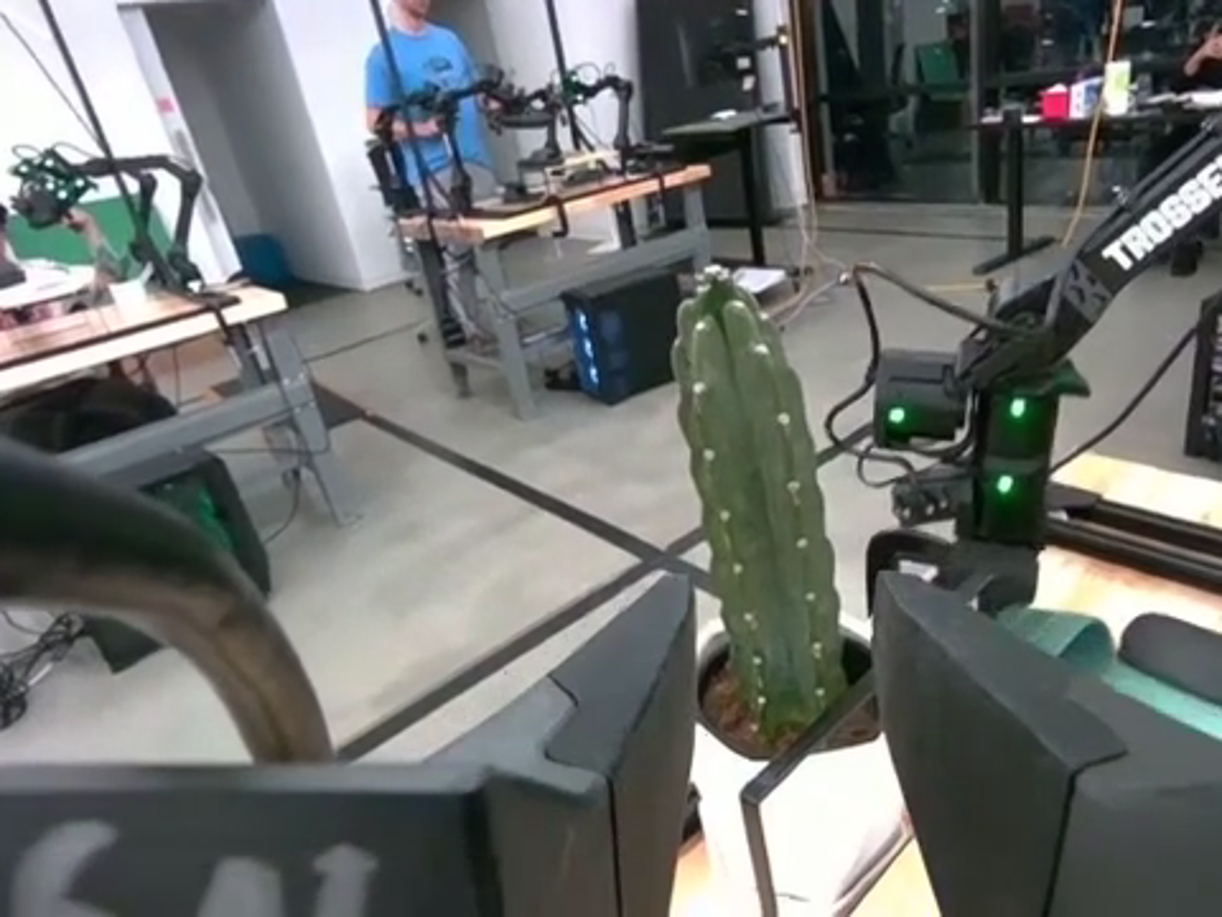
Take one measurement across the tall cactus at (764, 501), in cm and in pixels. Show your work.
Real span ≈ 5.8 cm
Opposite edges: (705, 514), (819, 490)
Span in pixels = sqrt((819 - 705)^2 + (514 - 490)^2) = 116 px
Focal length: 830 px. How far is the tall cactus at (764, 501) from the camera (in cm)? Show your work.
Distance from the camera = focal length * real span / span in pixels = 830 * 5.8 / 116 = 41.5 cm
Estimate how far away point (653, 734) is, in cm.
7.1
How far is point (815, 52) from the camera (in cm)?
540.4
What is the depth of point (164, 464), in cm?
256.8
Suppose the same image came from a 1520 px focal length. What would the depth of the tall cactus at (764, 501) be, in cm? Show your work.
Distance from the camera = focal length * real span / span in pixels = 1520 * 5.8 / 116 = 76.0 cm
